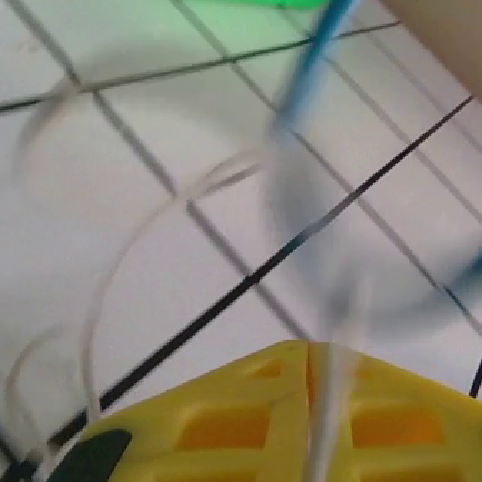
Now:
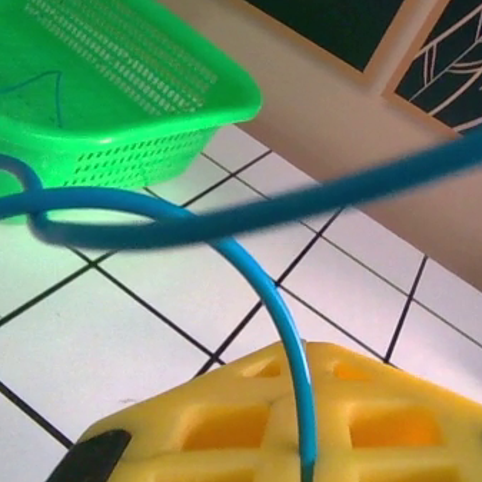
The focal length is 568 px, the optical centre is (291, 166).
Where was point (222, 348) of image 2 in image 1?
[361, 188]
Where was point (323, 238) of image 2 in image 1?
[453, 121]
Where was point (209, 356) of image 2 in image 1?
[349, 191]
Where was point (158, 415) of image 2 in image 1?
on the gripper
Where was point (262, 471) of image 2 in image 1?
on the gripper
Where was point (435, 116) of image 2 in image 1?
out of view
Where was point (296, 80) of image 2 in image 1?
out of view
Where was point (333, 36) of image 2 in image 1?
out of view
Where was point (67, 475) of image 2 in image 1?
on the gripper
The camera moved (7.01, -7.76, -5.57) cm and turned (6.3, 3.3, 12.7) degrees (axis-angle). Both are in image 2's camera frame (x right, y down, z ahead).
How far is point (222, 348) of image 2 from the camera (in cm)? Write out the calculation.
Same point in image 1: (361, 188)
Lens distortion: small
Without the rotation = (361, 188) rotated by (-6.3, -3.3, -12.7) degrees = (339, 238)
Parallax in x = 339 - 222 = 117 px
Pixels from centre = 339 - 291 = 48 px
Depth = (focal length · move right - pixels from centre · move ahead) / parallax = (568 · 7.01 - 48 · (-5.57)) / 117 = (3981.68 - (-267.36)) / 117 = 4249.04 / 117 = 36.3 cm
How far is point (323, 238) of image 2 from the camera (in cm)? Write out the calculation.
Same point in image 1: (453, 121)
Lens distortion: small
Without the rotation = (453, 121) rotated by (-6.3, -3.3, -12.7) degrees = (411, 153)
Parallax in x = 411 - 323 = 88 px
Pixels from centre = 411 - 291 = 120 px
Depth = (focal length · move right - pixels from centre · move ahead) / parallax = (568 · 7.01 - 120 · (-5.57)) / 88 = (3981.68 - (-668.4)) / 88 = 4650.08 / 88 = 52.8 cm
